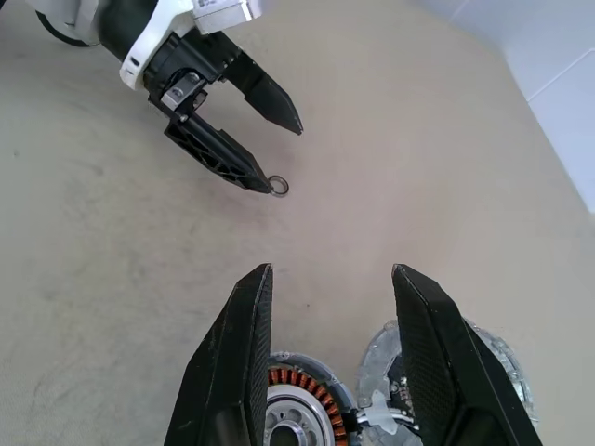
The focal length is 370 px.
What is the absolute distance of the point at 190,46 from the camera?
200mm

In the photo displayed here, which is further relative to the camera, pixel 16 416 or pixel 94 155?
pixel 94 155

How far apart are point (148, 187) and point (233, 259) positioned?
8.0 cm

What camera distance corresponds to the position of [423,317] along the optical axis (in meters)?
0.079

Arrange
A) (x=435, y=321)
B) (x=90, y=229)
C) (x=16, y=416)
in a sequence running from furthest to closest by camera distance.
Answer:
(x=90, y=229) → (x=16, y=416) → (x=435, y=321)

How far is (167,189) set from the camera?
266mm

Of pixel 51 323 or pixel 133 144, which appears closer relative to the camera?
pixel 51 323

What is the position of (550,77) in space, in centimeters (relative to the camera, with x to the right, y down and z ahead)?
(45.5, -25.2, 64.4)

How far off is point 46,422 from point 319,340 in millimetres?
156

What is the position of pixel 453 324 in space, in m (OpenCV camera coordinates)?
(0.032, 0.021, 0.074)

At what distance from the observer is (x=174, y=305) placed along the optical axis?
222mm

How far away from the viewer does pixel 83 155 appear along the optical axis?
25.1 cm

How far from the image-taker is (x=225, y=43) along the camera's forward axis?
0.229 meters

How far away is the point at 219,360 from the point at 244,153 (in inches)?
7.02

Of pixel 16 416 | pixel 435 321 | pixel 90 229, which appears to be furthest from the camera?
pixel 90 229

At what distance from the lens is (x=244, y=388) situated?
2.48 inches

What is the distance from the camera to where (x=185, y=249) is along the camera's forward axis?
0.808 feet

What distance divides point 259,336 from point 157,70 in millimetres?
177

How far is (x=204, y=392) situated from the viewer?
62 millimetres

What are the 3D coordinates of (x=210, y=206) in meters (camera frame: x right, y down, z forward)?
(-0.063, -0.010, 0.273)

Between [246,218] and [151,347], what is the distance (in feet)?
0.378

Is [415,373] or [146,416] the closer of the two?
[415,373]

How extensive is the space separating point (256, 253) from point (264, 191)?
0.047 metres
